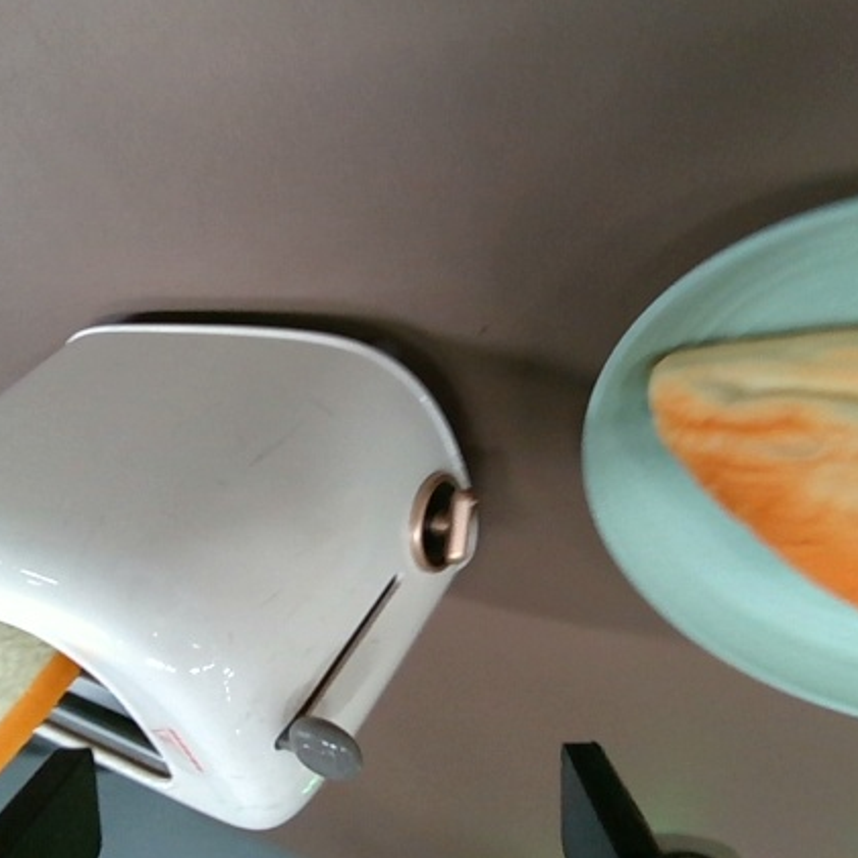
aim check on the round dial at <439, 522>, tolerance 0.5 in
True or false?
False
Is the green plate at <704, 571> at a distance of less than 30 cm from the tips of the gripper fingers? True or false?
True
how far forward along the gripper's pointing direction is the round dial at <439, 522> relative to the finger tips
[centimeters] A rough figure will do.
15 cm
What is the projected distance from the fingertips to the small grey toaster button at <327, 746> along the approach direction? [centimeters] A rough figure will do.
7 cm
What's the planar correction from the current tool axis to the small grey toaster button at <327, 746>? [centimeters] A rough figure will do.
1 cm left; 4 cm down
